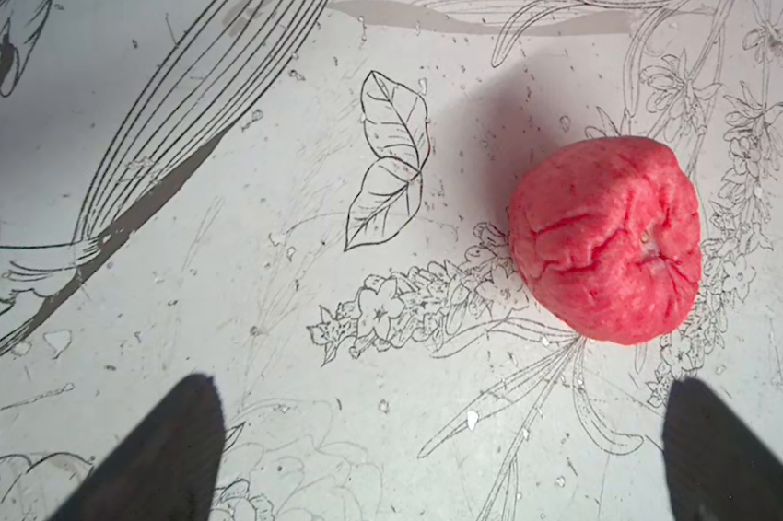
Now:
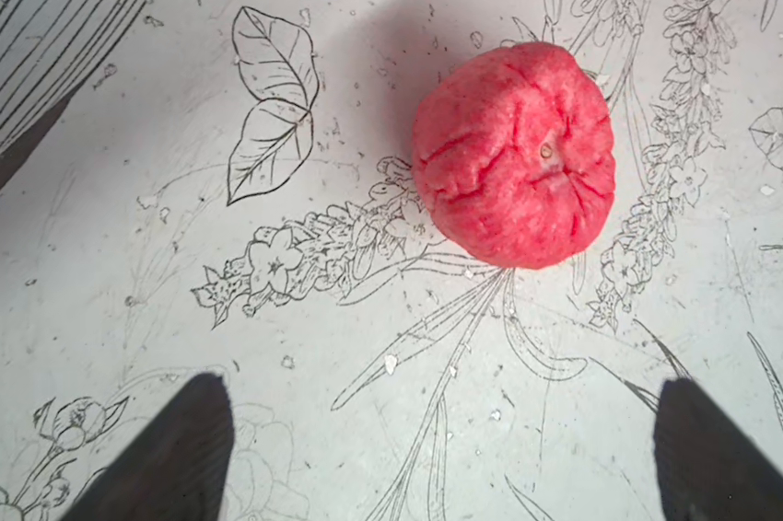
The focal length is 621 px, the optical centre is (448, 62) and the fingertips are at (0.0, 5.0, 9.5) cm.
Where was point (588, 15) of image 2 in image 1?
[660, 112]
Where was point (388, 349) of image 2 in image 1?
[471, 405]
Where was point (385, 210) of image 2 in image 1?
[477, 272]
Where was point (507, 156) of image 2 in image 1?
[619, 238]
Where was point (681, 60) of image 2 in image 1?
[738, 162]
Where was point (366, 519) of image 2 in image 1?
out of view
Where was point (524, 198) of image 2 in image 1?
[632, 278]
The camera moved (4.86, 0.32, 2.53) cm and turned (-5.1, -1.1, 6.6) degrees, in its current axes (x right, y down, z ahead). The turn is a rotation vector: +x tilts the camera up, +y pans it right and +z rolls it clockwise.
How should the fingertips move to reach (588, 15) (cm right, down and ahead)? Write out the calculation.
In image 1: (660, 112)
Lens distortion: small
Corrected for the turn = (660, 112) rotated by (5.1, 1.1, -6.6) degrees = (674, 31)
Parallax in x = 674 - 588 = 86 px
Pixels from centre = 674 - 448 = 226 px
Depth = (focal length · move right - pixels from centre · move ahead) / parallax = (621 · 4.86 - 226 · 2.53) / 86 = (3018.06 - 571.78) / 86 = 2446.28 / 86 = 28.4 cm
Right of the camera ≈ 6.4 cm
Down from the camera ≈ -2.0 cm
From the fingertips = (right, down, depth) - fingertips = (6.4, -2.0, 28.4) - (0.0, 5.0, 9.5) = (6.4, -7.0, 18.9) cm
If I closed now, would that point be between the fingertips? no
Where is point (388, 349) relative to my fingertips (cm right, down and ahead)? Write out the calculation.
In image 1: (471, 405)
Lens distortion: small
Corrected for the turn = (471, 405) rotated by (5.1, 1.1, -6.6) degrees = (516, 331)
Parallax in x = 516 - 388 = 128 px
Pixels from centre = 516 - 448 = 68 px
Depth = (focal length · move right - pixels from centre · move ahead) / parallax = (621 · 4.86 - 68 · 2.53) / 128 = (3018.06 - 172.04) / 128 = 2846.02 / 128 = 22.2 cm
Right of the camera ≈ -2.1 cm
Down from the camera ≈ 9.7 cm
From the fingertips = (right, down, depth) - fingertips = (-2.1, 9.7, 22.2) - (0.0, 5.0, 9.5) = (-2.1, 4.7, 12.7) cm
If I closed now, would that point be between the fingertips? no
